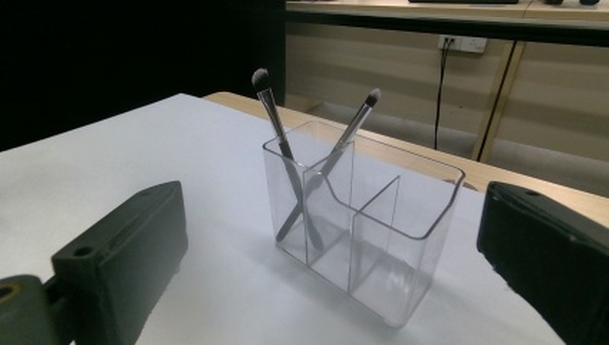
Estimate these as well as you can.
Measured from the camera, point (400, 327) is 0.212 meters away.
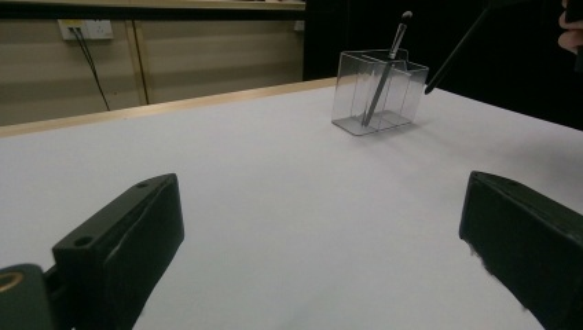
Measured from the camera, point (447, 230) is 0.260 meters away.
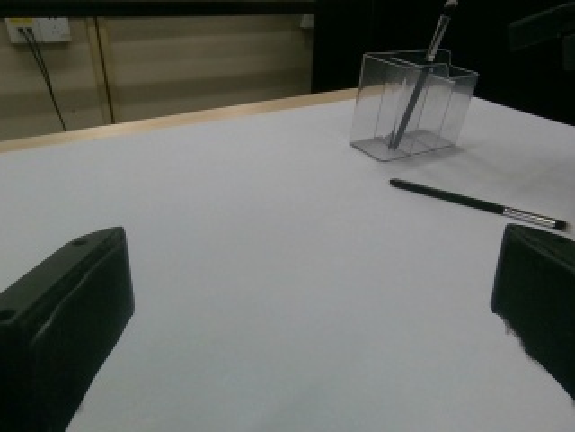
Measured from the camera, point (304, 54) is 1.806 meters away.
